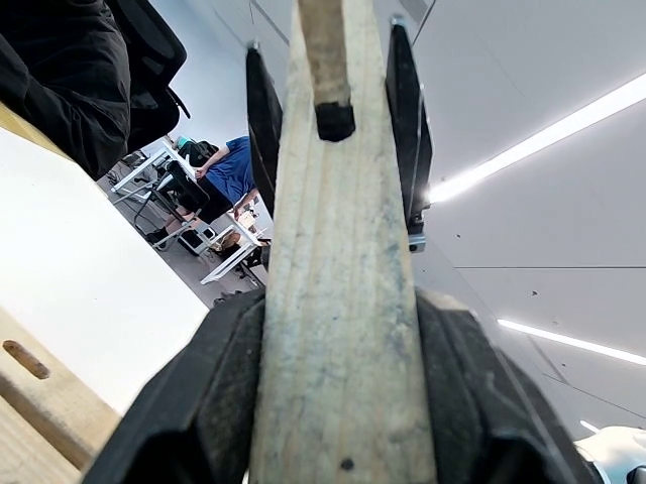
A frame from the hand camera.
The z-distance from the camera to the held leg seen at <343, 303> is 3.1 in.
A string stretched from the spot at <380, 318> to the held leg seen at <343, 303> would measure 0.4 in.
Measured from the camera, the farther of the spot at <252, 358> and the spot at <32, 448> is the spot at <32, 448>.
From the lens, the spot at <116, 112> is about 25.4 in away.
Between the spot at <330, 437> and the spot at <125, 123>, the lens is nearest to the spot at <330, 437>.
